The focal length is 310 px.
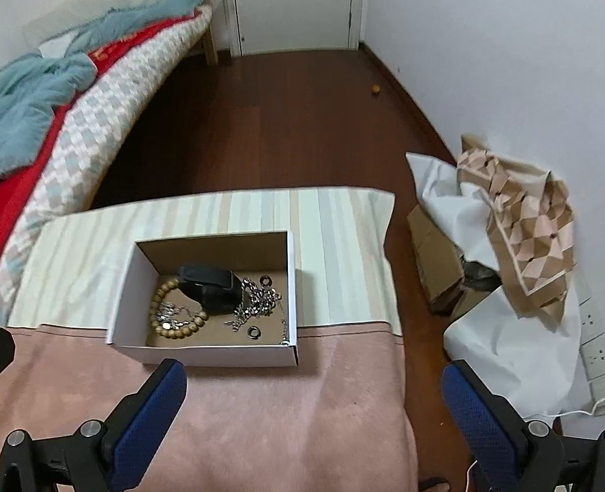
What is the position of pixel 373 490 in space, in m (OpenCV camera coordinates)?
(0.065, 0.225, 0.216)

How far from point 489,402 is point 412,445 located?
0.236 metres

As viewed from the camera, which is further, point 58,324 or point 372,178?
point 372,178

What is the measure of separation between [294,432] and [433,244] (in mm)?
604

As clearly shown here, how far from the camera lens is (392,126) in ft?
4.313

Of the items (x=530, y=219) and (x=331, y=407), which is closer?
(x=331, y=407)

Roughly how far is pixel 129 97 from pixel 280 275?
74.8 centimetres

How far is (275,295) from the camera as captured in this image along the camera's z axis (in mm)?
337

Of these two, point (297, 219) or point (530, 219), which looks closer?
point (297, 219)

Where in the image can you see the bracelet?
(175, 309)

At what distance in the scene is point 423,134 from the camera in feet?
4.202

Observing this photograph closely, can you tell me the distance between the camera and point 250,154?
1195mm

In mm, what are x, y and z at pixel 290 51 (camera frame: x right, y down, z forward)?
(-101, -1426, 1941)

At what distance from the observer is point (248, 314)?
0.325 metres

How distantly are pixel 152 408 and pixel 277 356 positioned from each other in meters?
0.190

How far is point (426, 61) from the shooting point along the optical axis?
1100 millimetres

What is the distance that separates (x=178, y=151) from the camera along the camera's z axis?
1234 millimetres

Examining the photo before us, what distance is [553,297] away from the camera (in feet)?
1.566
